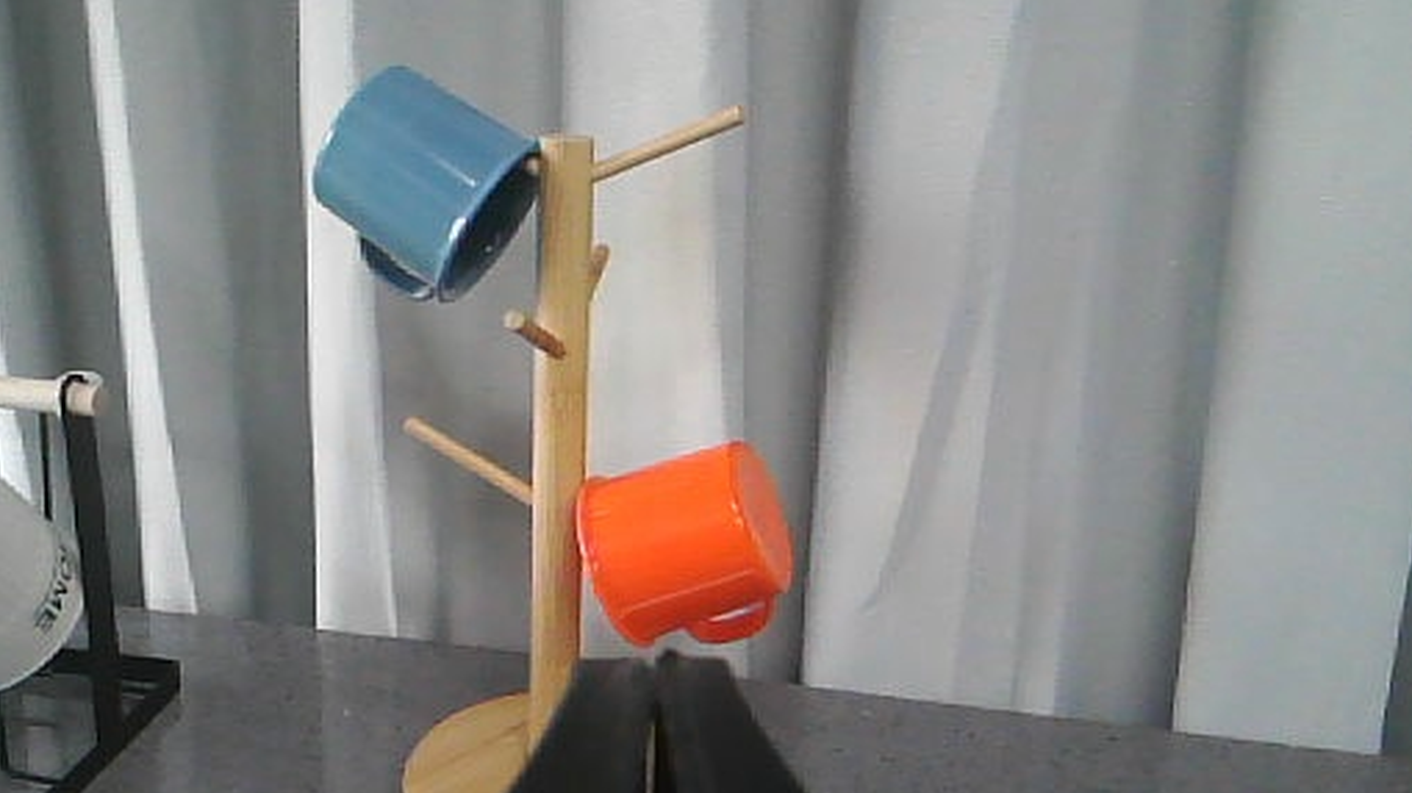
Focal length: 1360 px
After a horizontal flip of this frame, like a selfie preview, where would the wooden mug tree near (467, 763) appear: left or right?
Right
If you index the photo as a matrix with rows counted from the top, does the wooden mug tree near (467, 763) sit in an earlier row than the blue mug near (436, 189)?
No
